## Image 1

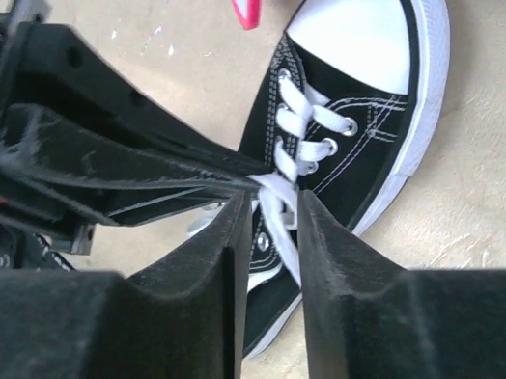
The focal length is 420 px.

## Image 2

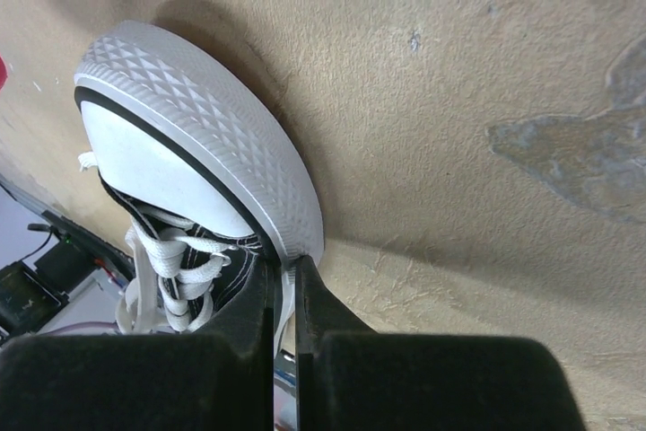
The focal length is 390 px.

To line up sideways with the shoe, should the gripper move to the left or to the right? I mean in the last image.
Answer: left
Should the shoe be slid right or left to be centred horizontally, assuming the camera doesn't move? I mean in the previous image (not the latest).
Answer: left
